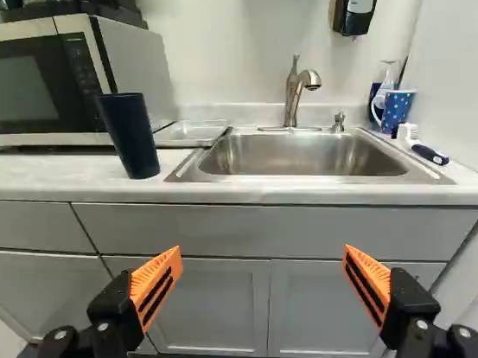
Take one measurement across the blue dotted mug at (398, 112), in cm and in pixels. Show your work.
True size ~ 8.5 cm
Edge pixels: (383, 107), (407, 115)
Apparent size = sqrt((407 - 383)**2 + (115 - 107)**2) = 25 px
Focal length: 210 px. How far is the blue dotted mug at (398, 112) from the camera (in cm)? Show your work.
Depth = focal length * true size / apparent size = 210 * 8.5 / 25 = 71.4 cm
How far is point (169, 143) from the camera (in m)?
0.66
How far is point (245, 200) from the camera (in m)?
0.43
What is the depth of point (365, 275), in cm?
14.1
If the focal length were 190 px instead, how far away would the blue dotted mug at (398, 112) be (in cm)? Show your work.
Depth = focal length * true size / apparent size = 190 * 8.5 / 25 = 64.6 cm
